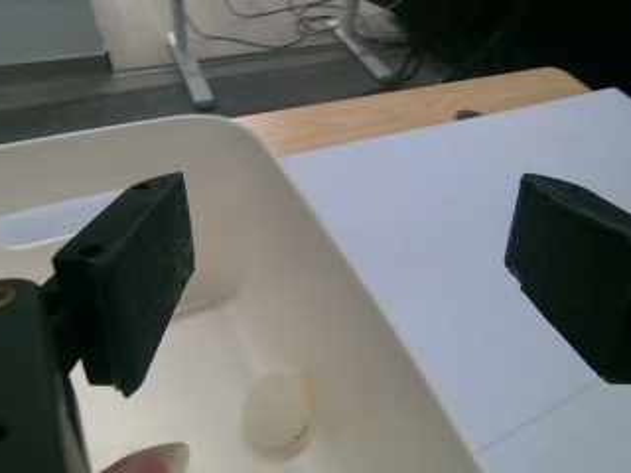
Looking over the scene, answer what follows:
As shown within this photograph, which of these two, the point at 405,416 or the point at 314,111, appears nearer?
the point at 405,416

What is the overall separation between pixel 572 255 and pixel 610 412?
0.292 metres

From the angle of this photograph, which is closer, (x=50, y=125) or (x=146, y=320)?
(x=146, y=320)

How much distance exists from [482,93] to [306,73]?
1.389 m

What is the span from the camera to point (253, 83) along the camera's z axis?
69.56 inches

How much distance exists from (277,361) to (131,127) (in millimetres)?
168

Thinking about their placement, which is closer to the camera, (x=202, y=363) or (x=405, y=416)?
(x=405, y=416)

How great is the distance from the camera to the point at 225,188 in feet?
0.807

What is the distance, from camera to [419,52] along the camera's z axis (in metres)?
2.063

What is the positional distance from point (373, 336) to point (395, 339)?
0.013 meters

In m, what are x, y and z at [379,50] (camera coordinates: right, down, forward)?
(0.316, -0.917, 2.094)

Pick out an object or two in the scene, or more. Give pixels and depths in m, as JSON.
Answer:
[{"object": "ball", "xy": [277, 408], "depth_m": 0.243}]

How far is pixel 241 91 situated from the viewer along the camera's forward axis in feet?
5.638

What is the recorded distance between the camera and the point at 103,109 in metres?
1.522

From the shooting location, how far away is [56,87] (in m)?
1.566

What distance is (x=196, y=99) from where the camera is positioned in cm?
157.1

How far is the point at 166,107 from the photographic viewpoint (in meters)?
1.579

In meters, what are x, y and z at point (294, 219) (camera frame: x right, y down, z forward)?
(-0.010, -0.008, 0.200)
